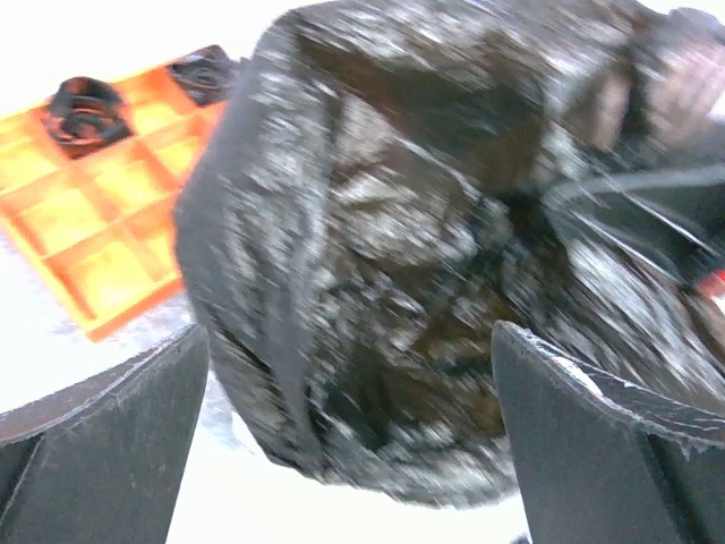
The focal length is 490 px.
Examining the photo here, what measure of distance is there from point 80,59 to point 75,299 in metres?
0.319

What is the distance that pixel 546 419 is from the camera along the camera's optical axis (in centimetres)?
10.7

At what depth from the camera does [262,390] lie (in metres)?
0.233

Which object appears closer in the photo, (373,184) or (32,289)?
(373,184)

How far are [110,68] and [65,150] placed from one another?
181 millimetres

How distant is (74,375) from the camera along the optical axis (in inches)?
18.76

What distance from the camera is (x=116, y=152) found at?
0.556m

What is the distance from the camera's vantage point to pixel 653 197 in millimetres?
229

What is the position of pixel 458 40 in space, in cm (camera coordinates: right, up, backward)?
(4.4, 10.6, -22.5)

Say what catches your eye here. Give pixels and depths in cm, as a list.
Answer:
- bag (455, 227): 26.2 cm

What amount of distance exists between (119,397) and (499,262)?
22.3cm

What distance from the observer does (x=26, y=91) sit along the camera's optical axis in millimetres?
584

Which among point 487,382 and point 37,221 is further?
point 37,221

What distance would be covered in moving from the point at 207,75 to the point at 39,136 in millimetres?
208

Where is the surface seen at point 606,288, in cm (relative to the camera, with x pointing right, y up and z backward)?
(11.8, -0.8, -23.7)

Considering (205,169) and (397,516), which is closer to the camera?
(205,169)

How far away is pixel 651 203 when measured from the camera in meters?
0.231

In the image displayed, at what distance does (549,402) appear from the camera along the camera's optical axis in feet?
0.347
